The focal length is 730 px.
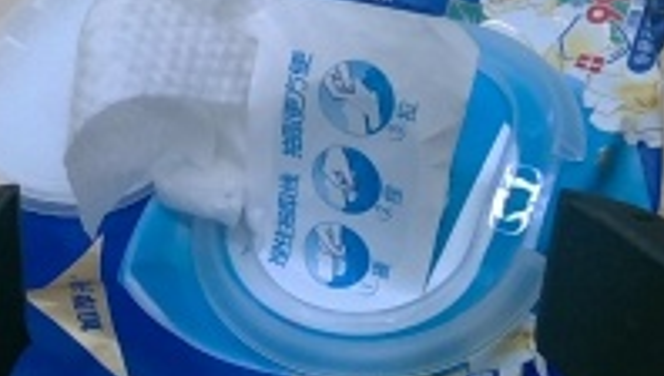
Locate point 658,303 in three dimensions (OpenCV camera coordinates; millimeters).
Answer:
(34, 12, 83)

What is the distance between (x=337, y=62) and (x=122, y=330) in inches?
2.61

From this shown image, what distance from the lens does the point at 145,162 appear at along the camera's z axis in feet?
0.493

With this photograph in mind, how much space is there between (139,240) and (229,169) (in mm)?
28

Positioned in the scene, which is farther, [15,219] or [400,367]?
[400,367]

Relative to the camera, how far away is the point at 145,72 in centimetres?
13.1

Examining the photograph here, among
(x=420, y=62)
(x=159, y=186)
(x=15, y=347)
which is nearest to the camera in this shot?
(x=15, y=347)

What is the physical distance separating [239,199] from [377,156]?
32 mm

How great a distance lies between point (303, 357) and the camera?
14.6 cm

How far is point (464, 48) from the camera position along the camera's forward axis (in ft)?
0.431

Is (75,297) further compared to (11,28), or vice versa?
(11,28)

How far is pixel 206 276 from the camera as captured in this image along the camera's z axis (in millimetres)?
156

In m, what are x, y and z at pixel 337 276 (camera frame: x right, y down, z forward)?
(0.000, 0.019, 0.155)

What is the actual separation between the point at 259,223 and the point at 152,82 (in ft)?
0.140

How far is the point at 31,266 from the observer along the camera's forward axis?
150 millimetres

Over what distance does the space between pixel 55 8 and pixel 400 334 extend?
0.399ft

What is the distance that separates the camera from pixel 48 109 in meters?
0.169

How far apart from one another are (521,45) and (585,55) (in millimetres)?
15

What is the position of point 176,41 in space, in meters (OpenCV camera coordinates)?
(-0.030, -0.028, 0.139)

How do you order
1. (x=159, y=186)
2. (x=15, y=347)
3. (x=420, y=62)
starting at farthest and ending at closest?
1. (x=159, y=186)
2. (x=420, y=62)
3. (x=15, y=347)

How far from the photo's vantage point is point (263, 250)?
159 millimetres

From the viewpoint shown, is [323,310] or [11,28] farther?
[11,28]

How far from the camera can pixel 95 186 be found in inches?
5.66
